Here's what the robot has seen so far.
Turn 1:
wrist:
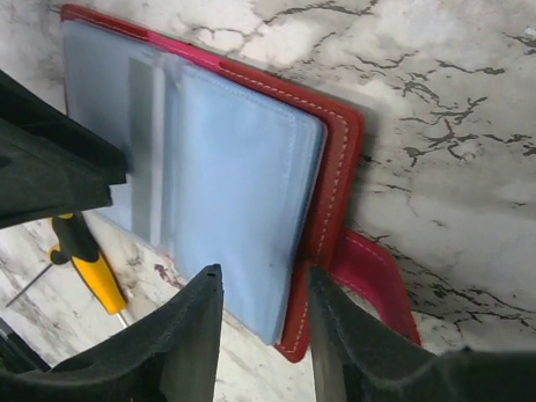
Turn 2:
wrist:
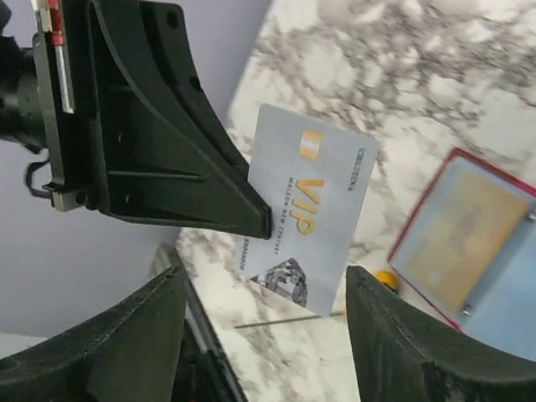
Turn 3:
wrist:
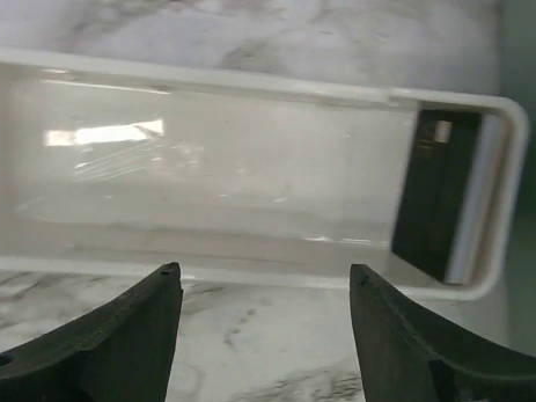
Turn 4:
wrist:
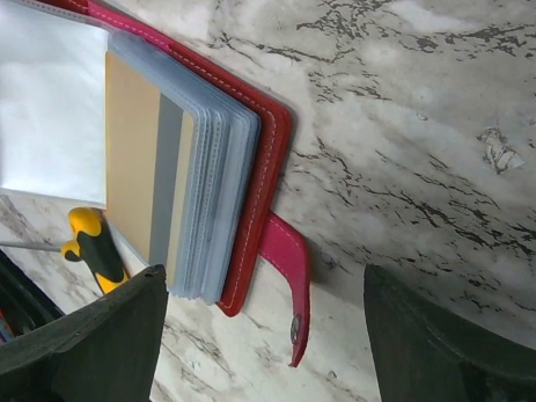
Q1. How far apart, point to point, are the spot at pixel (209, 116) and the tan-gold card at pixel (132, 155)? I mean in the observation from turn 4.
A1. Just about 0.053 metres.

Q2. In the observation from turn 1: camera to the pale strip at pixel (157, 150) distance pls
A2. Looks like 0.190 metres.

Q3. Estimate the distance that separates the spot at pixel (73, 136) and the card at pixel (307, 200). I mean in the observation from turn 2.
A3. Estimated: 0.115 metres.

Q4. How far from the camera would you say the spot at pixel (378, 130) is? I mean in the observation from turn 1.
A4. Roughly 0.133 metres from the viewpoint.

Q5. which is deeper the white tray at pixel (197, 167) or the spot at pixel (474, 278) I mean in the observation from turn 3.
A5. The white tray at pixel (197, 167) is the more distant one.

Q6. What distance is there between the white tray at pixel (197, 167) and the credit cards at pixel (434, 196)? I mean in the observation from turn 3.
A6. About 0.133 metres apart.

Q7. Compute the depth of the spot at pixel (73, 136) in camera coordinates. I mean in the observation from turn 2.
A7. Its depth is about 0.216 metres.

